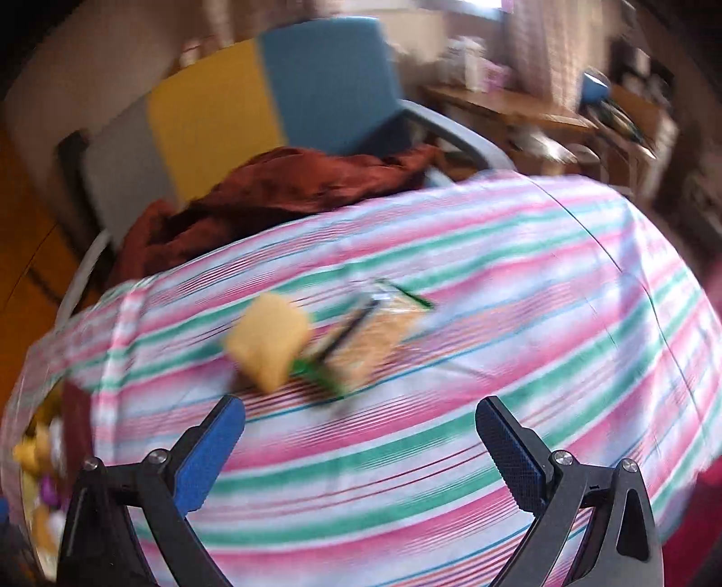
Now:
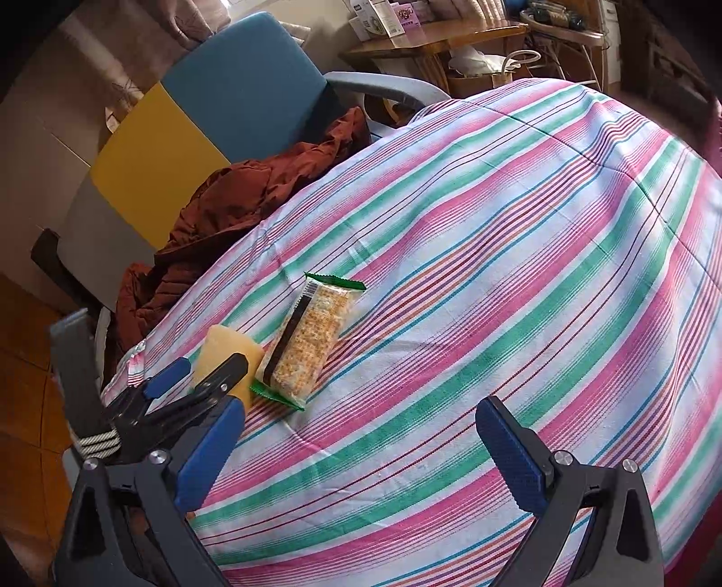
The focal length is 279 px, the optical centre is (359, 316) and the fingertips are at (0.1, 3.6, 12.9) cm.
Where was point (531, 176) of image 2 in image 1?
[574, 265]
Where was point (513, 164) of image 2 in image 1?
[562, 251]
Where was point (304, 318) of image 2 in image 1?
[374, 317]
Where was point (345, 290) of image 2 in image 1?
[414, 305]
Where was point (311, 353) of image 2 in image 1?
[376, 350]
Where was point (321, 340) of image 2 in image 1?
[388, 341]
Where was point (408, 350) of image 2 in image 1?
[459, 372]
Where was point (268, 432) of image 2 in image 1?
[299, 414]
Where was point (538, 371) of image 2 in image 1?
[554, 414]
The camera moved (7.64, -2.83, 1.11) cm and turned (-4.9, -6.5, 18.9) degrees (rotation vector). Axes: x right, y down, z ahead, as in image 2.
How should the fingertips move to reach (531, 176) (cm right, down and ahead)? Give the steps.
In image 1: (574, 265)
Lens distortion: too large to triangulate
Estimated depth ≈ 19.8 cm
Right of the camera ≈ 16.0 cm
Down from the camera ≈ -13.0 cm
Offset = (right, down, depth) − fingertips = (16.0, -13.0, 19.8) − (0.1, 3.6, 12.9) = (15.9, -16.6, 6.9) cm
If I closed now, would that point be between the fingertips? no
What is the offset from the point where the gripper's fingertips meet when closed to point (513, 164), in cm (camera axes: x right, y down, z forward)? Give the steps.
In image 1: (562, 251)
Lens distortion: too large to triangulate
Estimated depth ≈ 21.1 cm
Right of the camera ≈ 15.1 cm
Down from the camera ≈ -14.8 cm
Offset = (right, down, depth) − fingertips = (15.1, -14.8, 21.1) − (0.1, 3.6, 12.9) = (15.0, -18.4, 8.2) cm
If I closed now, would that point be between the fingertips? no
